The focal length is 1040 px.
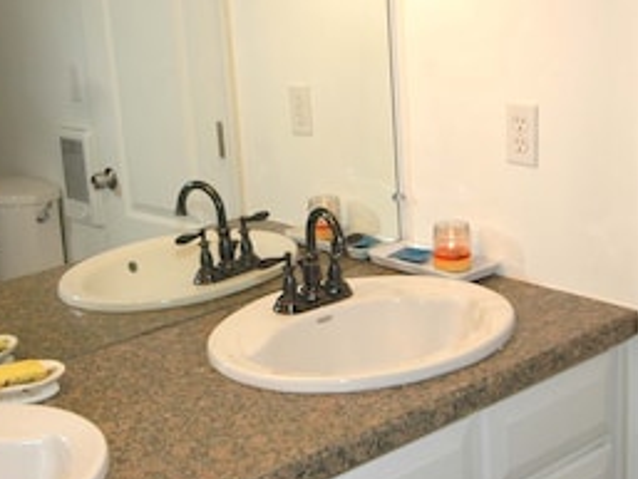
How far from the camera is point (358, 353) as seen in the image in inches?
77.1

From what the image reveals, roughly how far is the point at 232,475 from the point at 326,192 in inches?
39.0

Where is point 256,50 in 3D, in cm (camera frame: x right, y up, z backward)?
(-13, 39, -212)

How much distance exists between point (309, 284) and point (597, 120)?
23.2 inches

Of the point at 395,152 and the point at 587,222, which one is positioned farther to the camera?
the point at 395,152

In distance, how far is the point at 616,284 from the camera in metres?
1.88

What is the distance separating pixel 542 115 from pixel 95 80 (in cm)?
82

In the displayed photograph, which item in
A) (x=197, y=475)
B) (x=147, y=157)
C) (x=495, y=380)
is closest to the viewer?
(x=197, y=475)

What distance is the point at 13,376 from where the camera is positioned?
63.4 inches

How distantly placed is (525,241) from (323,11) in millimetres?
626

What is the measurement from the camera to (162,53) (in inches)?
77.2

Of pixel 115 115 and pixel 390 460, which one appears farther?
pixel 115 115

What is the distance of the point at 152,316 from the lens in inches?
76.0

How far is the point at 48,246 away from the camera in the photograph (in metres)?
1.83

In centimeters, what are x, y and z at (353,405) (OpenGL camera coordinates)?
(5, -25, -155)

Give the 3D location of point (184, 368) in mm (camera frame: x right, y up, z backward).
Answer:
(-224, -214, -1726)

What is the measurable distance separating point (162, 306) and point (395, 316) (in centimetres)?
44

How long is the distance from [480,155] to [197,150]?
56 cm

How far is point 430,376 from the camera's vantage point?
5.34ft

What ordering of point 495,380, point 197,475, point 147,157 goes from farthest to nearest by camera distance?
point 147,157 → point 495,380 → point 197,475

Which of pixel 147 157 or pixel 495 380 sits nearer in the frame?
pixel 495 380

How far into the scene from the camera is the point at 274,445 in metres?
1.44

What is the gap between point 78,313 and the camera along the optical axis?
6.11 ft
